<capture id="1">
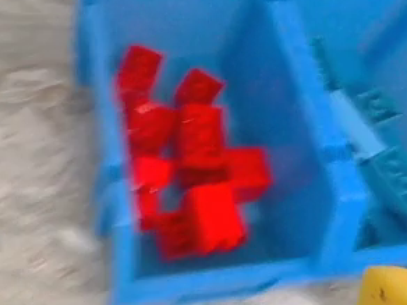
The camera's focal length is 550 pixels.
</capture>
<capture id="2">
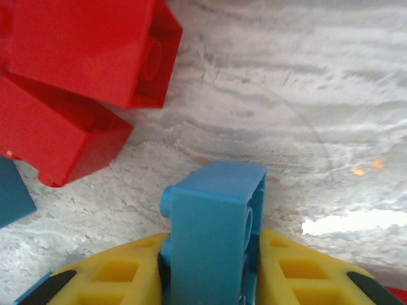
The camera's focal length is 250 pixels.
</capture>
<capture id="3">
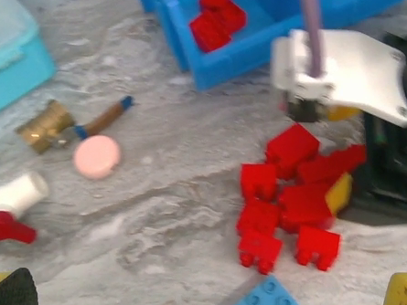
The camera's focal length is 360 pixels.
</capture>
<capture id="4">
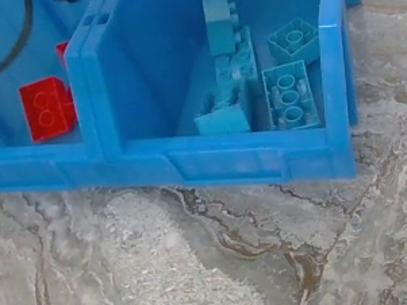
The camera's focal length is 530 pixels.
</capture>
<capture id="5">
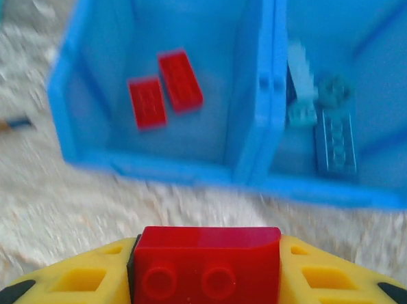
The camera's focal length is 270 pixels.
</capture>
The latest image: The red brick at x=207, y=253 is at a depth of 7 cm.
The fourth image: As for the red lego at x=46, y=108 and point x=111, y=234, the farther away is the red lego at x=46, y=108.
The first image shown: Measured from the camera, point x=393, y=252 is 42 cm away.
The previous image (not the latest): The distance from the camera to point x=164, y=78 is 39 cm.
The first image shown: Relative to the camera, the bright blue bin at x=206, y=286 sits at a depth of 37 cm.
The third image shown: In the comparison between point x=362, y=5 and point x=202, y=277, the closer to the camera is point x=202, y=277.
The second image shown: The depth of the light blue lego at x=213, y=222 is 6 cm.
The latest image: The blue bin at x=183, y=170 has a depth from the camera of 22 cm.
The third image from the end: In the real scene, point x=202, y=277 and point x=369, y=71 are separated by 21 cm, point to point.
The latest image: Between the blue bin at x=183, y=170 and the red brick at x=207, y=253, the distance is 15 cm.
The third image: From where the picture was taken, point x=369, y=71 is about 21 cm away.
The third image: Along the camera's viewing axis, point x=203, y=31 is 44 cm out.
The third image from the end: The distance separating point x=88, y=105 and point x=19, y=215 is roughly 15 cm.
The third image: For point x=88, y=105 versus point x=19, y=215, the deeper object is point x=88, y=105.
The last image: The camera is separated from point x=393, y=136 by 26 cm.
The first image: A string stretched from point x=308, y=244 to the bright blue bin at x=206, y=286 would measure 8 cm.
